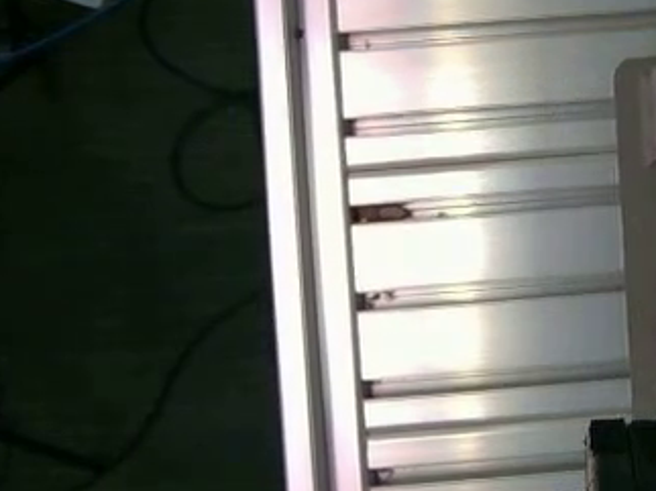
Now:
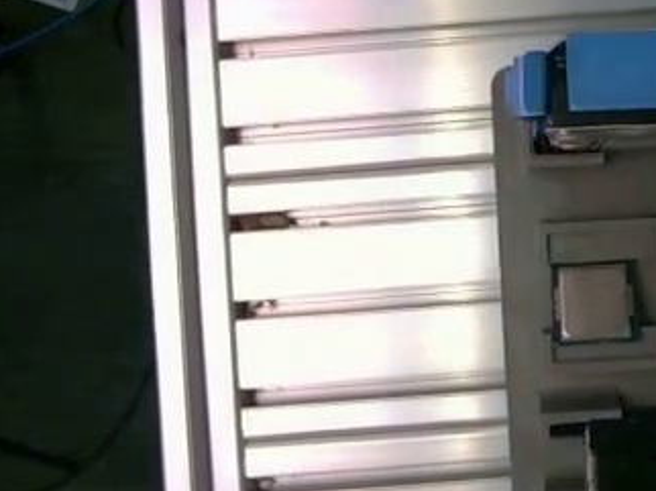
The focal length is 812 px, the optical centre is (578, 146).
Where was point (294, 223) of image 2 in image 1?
[411, 214]
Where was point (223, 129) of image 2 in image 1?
[343, 120]
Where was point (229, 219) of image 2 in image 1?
[349, 210]
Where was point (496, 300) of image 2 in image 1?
[617, 290]
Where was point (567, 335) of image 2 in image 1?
out of view
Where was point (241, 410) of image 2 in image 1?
[363, 401]
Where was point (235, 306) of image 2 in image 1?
[356, 298]
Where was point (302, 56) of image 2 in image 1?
[421, 47]
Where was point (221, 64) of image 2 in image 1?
[341, 55]
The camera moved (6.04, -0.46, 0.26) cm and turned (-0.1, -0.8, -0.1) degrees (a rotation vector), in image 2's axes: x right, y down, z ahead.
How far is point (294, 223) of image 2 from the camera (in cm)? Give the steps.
Same point in image 1: (411, 214)
Lens distortion: small
Without the rotation = (411, 214) rotated by (0.1, 0.8, 0.1) degrees = (423, 212)
Disparity in x = 423 − 294 = 129 px
Pixels from centre = 423 − 578 = -155 px
Depth = (focal length × move right − pixels from centre × move ahead) ÷ disparity = (812 × 6.04 − (-155) × 0.26) ÷ 129 = (4904.48 − (-40.3)) ÷ 129 = 4944.78 ÷ 129 = 38.3 cm
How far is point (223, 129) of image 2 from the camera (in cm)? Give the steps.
Same point in image 1: (343, 120)
Lens distortion: small
Without the rotation = (343, 120) rotated by (0.1, 0.8, 0.1) degrees = (355, 118)
Disparity in x = 355 − 223 = 132 px
Pixels from centre = 355 − 578 = -223 px
Depth = (focal length × move right − pixels from centre × move ahead) ÷ disparity = (812 × 6.04 − (-223) × 0.26) ÷ 132 = (4904.48 − (-57.98)) ÷ 132 = 4962.46 ÷ 132 = 37.6 cm
